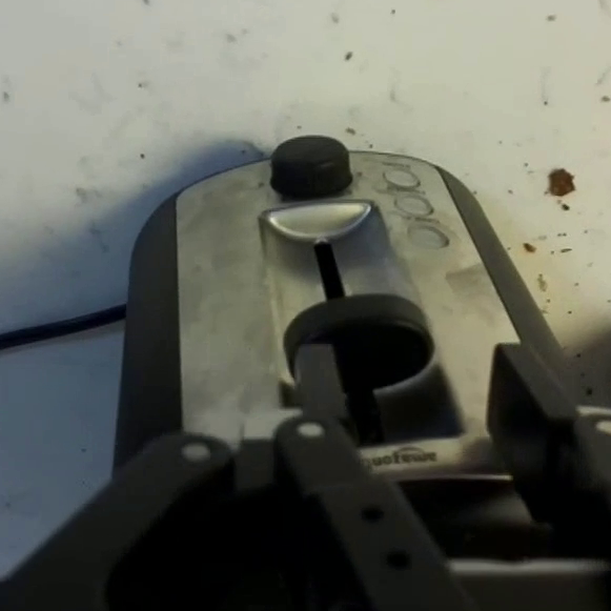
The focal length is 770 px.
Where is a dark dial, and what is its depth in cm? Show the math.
Pixel: (309, 167)
Opposite edges: (271, 168), (350, 168)
Size in the image = 350 - 271 = 79 px
Physical size ≈ 2.7 cm
Depth = focal length * physical size / size in the image = 770 * 2.7 / 79 = 26.3 cm
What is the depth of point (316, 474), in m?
0.113
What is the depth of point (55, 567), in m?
0.094
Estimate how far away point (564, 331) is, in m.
0.380
